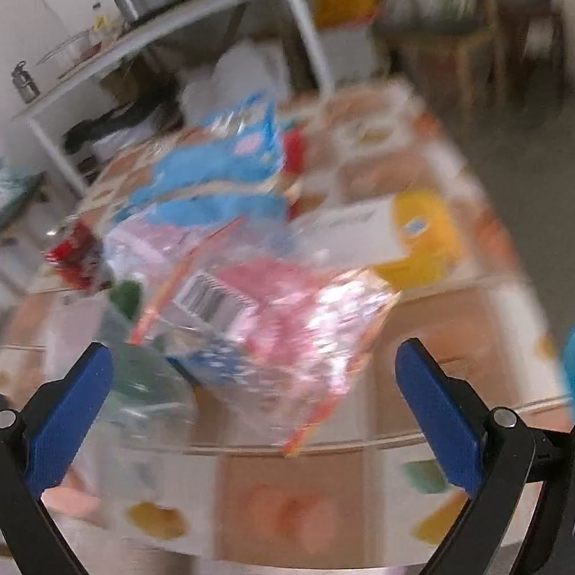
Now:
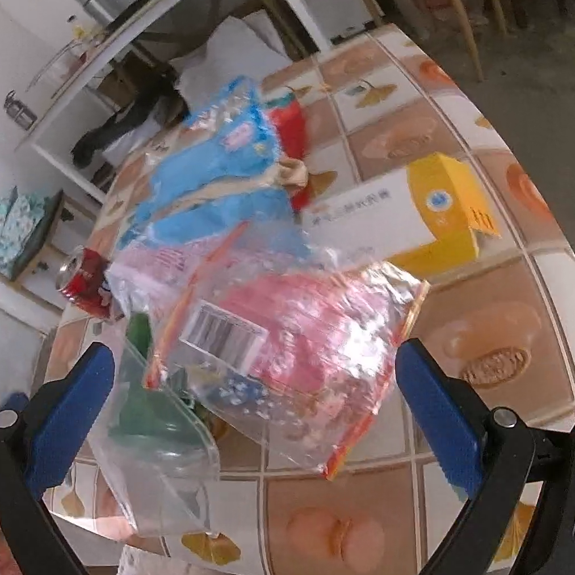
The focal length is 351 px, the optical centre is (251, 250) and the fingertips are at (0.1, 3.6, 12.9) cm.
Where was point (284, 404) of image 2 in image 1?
[262, 373]
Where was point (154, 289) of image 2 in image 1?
[151, 256]
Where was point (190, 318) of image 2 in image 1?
[185, 284]
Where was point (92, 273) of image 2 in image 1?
[81, 243]
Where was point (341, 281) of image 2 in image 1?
[325, 277]
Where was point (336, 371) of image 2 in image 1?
[312, 353]
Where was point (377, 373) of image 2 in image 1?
[347, 362]
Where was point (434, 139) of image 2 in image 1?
[417, 184]
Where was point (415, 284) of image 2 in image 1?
[388, 292]
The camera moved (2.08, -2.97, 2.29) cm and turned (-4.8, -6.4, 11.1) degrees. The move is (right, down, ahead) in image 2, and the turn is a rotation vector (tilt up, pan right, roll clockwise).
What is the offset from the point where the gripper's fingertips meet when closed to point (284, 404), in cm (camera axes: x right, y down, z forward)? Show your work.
In image 1: (262, 373)
Lens distortion: too large to triangulate
Estimated depth ≈ 16.6 cm
Right of the camera ≈ 1.7 cm
Down from the camera ≈ 7.9 cm
Offset = (right, down, depth) - fingertips = (1.7, 7.9, 16.6) - (0.1, 3.6, 12.9) = (1.6, 4.3, 3.7) cm
Between the fingers? no
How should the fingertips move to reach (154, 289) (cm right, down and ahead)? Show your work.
In image 1: (151, 256)
Lens distortion: small
With the camera's turn undone = (151, 256) rotated by (4.8, 6.4, -11.1) degrees = (192, 242)
Shift in y = 242 - 289 = -47 px
Pixels from centre = 242 - 250 = -8 px
Depth = (focal length · move down - pixels from centre · move ahead) / shift = (351 · (-2.97) - (-8) · 2.29) / (-47) = (-1042.47 - (-18.32)) / (-47) = -1024.15 / (-47) = 21.8 cm
Right of the camera ≈ -6.2 cm
Down from the camera ≈ 2.5 cm
Offset = (right, down, depth) - fingertips = (-6.2, 2.5, 21.8) - (0.1, 3.6, 12.9) = (-6.3, -1.1, 8.9) cm
Between the fingers? no
